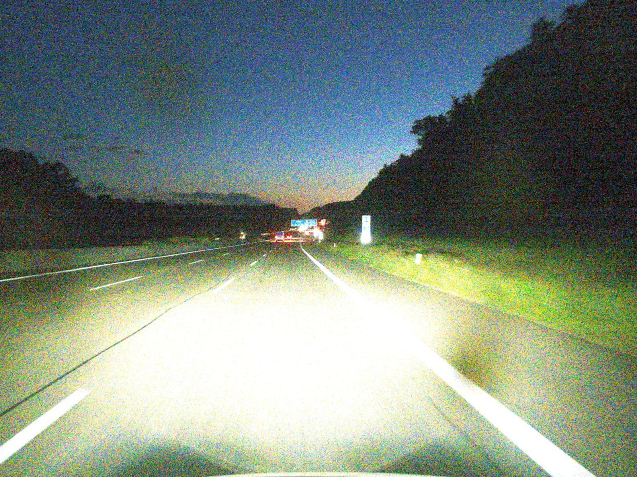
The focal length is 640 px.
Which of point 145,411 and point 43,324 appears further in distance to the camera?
point 43,324

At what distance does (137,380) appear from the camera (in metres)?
6.96

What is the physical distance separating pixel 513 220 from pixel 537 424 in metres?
24.4

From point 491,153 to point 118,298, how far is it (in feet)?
124

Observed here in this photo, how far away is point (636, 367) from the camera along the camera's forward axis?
8.14m

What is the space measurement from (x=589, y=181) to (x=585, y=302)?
51.9ft

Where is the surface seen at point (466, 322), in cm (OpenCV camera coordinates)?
(281, 154, 1235)

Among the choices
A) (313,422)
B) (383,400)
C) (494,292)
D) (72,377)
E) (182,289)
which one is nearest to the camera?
(313,422)

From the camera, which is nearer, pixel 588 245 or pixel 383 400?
pixel 383 400

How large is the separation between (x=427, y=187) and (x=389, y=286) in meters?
51.9

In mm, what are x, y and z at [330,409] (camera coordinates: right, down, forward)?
(108, 1496, 5898)

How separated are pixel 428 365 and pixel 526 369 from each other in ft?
3.87

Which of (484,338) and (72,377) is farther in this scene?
(484,338)

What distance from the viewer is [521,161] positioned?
141 feet

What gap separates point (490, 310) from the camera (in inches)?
577

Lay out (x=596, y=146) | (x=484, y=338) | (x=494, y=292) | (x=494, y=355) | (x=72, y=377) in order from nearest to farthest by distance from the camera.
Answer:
(x=72, y=377)
(x=494, y=355)
(x=484, y=338)
(x=494, y=292)
(x=596, y=146)

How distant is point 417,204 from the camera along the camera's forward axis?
2738 inches

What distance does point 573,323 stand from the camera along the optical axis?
1139 cm

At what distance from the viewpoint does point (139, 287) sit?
1947 centimetres

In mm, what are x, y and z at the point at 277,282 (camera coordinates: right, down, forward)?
(-1479, 1524, 23168)

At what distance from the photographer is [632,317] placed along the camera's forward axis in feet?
33.6

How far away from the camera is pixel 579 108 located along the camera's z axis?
30.2 meters

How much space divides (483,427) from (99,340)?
6.27 metres
